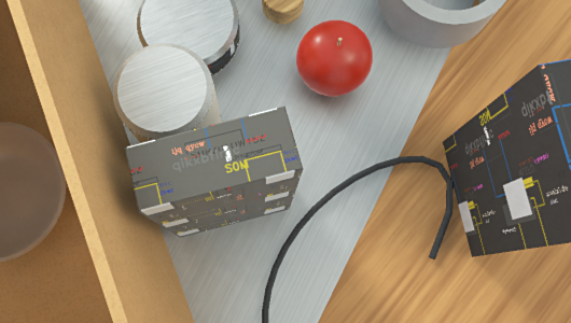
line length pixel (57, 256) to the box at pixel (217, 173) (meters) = 0.22
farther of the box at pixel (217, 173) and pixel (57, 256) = pixel (57, 256)
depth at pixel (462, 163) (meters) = 0.46
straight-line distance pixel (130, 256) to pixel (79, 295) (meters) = 0.18
